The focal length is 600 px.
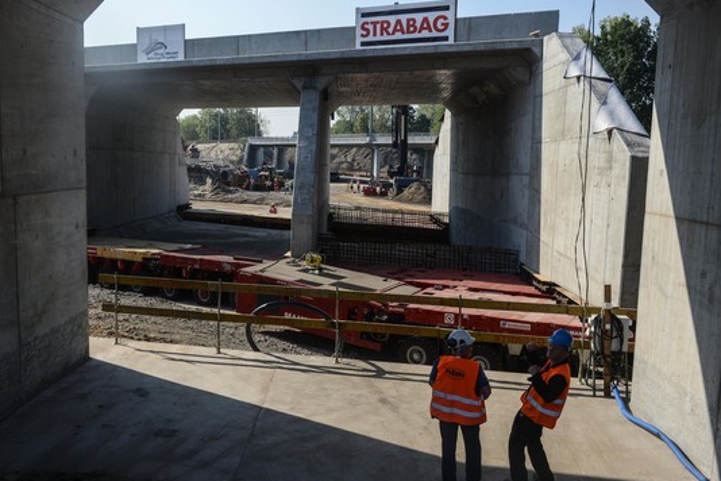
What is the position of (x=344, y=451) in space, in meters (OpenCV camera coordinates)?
(-0.16, 2.16, 6.15)

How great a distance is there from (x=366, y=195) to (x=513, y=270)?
4588 cm

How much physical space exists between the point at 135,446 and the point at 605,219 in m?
9.02

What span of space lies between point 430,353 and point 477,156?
13.7 metres

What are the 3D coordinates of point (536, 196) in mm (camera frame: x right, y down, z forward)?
(4679, -1165, 15868)

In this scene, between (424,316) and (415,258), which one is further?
(415,258)

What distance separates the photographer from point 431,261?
1884 cm

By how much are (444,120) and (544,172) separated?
18.6 m

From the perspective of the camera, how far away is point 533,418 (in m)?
5.40

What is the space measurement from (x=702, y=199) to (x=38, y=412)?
7.43 metres

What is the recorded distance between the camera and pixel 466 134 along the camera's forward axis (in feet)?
84.6

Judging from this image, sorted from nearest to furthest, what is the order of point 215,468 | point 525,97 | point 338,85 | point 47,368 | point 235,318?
1. point 215,468
2. point 47,368
3. point 235,318
4. point 525,97
5. point 338,85

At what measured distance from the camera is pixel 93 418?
265 inches

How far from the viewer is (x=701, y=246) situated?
5874 mm

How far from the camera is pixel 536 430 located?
5.44 meters

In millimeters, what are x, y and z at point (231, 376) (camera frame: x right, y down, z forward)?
(-1743, 1836, 8184)

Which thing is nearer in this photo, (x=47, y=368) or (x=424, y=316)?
(x=47, y=368)

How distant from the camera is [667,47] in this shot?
676 centimetres

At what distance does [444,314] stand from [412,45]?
402 inches

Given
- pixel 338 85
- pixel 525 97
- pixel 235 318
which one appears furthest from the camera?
pixel 338 85

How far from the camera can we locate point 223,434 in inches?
254

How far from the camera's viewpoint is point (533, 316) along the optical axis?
10916 millimetres

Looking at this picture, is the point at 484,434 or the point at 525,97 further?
the point at 525,97
